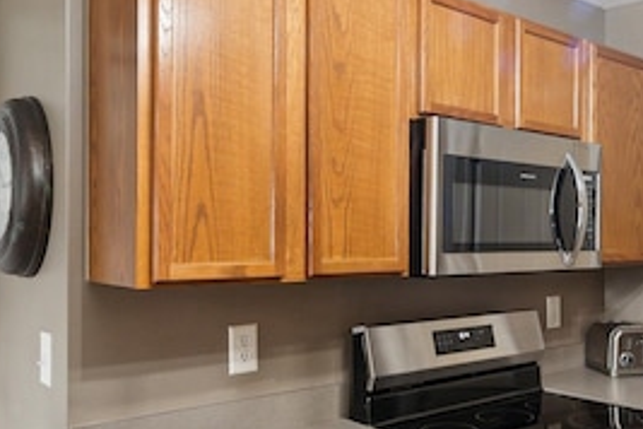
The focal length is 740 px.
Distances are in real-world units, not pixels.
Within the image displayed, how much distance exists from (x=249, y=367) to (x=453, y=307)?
799 millimetres

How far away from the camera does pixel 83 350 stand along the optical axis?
180cm

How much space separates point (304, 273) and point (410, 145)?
478mm

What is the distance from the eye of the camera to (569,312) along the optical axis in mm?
2905

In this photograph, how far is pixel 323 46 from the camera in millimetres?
1846

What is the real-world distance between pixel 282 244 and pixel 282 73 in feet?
1.31

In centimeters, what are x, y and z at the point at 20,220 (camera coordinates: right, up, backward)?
(-69, -2, -186)

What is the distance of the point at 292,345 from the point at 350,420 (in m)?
0.29

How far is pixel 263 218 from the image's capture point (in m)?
1.74

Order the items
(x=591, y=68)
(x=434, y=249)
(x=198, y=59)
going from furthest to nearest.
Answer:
1. (x=591, y=68)
2. (x=434, y=249)
3. (x=198, y=59)

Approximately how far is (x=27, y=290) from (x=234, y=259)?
0.69 metres

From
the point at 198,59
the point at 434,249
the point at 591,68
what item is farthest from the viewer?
the point at 591,68

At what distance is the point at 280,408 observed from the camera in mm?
2070

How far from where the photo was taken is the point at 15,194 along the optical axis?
1.89m

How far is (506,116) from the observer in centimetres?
225

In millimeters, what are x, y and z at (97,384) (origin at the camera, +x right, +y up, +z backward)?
(-514, -401, -1816)

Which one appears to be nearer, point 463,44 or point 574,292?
point 463,44

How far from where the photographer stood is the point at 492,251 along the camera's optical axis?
2.10m

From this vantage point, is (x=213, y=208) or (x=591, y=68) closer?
(x=213, y=208)

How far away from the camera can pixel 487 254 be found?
209cm

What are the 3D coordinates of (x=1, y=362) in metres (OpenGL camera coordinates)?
(-0.93, -0.44, -2.33)

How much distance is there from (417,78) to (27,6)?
1.04m

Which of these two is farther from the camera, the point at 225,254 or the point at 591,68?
the point at 591,68
